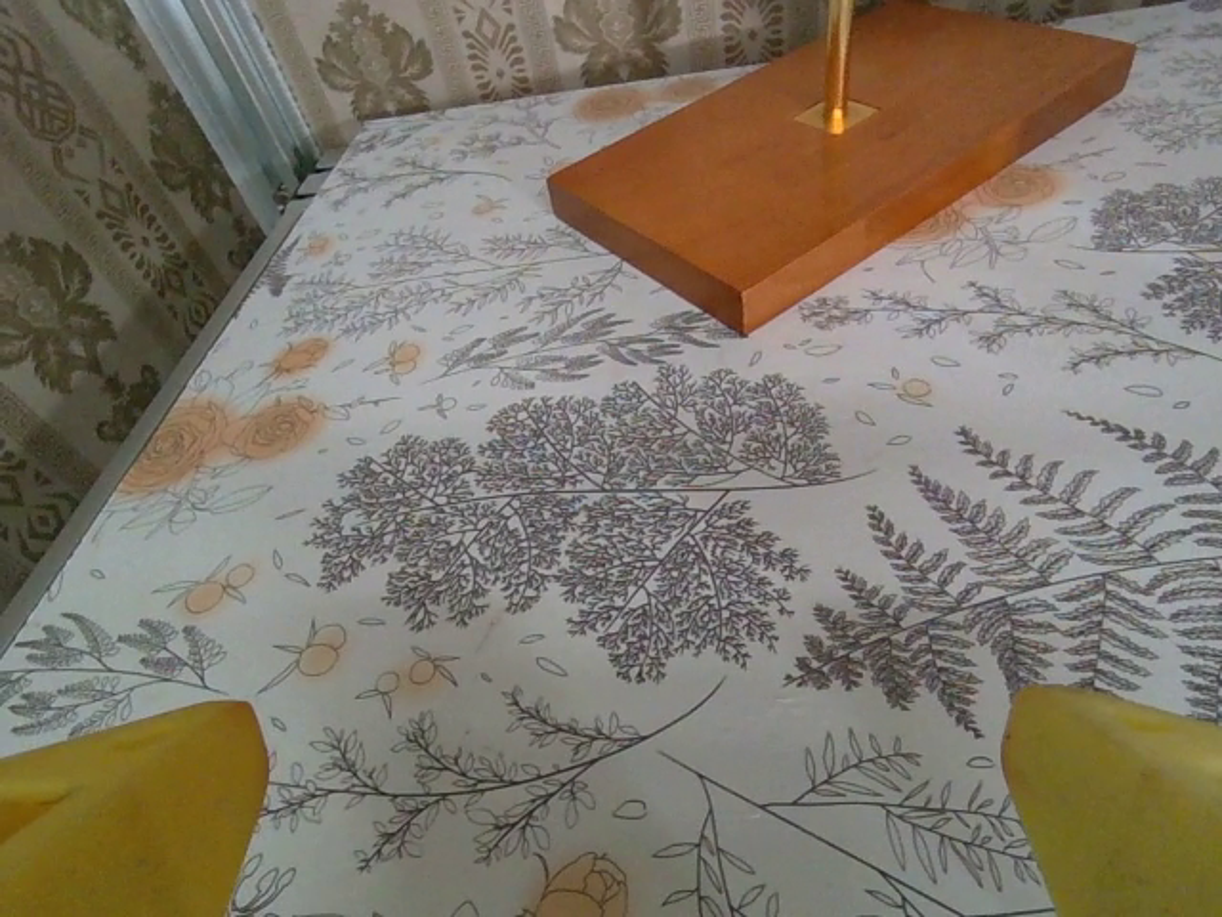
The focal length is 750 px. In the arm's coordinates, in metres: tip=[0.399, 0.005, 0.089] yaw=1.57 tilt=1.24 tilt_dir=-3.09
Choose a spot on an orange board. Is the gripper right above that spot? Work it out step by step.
Orange board: pixel (842, 163)
Where the gripper would land: (691, 890)
Error right in the picture ≈ 0.077 m
Error up in the picture ≈ 0.229 m
Picture right, in the arm's axes = (cos(yaw), sin(yaw)) = (cos(1.57), sin(1.57)) = (0.001, 1.000)
Picture up, in the arm's axes = (-sin(yaw), cos(yaw)) = (-1.000, 0.001)
Move = error right · picture right + error up · picture up = 0.077 · (0.001, 1.000) + 0.229 · (-1.000, 0.001) = (-0.229, 0.077) m
Goal = tip + move = (0.399, 0.005) + (-0.229, 0.077) = (0.170, 0.082) m
Length of the move = √((-0.229)² + 0.077²) = 0.242 m
Lined up (within 0.02 m)? 0.242 ≥ 0.02, so no
